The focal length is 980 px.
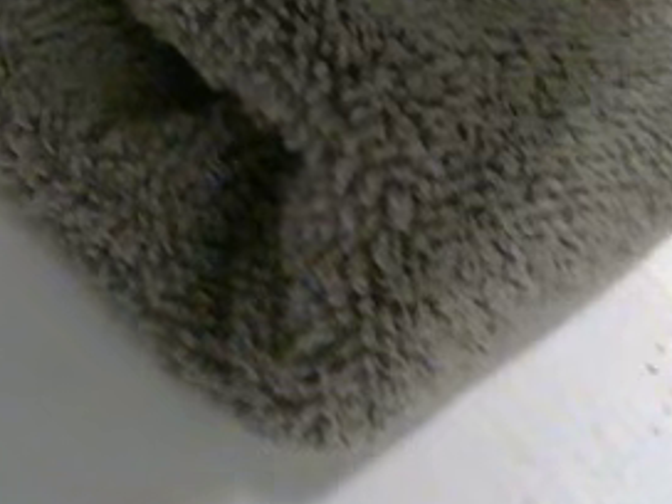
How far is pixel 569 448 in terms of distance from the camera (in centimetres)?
16.2

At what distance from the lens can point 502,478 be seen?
0.15 metres

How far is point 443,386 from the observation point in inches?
6.17

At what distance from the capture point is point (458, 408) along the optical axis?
15.6 centimetres

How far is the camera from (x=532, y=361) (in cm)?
16.8

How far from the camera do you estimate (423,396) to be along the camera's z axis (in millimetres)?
154

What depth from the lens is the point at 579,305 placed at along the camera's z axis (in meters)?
0.18

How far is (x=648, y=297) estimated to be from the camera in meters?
0.19
